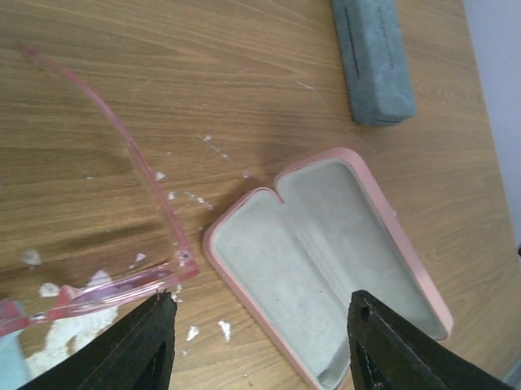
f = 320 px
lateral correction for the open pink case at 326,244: right
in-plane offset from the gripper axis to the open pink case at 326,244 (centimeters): 5 to the right / 8 down
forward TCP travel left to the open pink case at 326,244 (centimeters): 15
